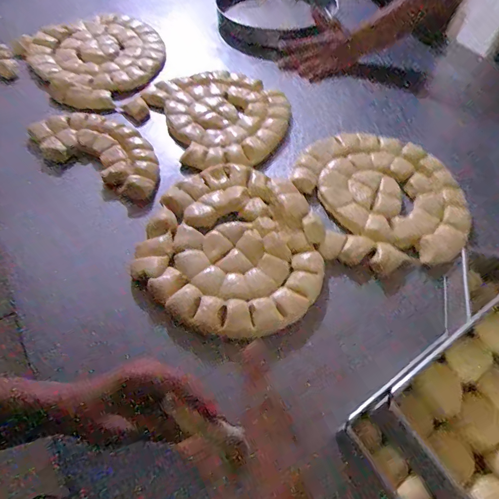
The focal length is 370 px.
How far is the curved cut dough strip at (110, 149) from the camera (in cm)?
66.3
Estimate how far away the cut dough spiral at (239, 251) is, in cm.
55.2
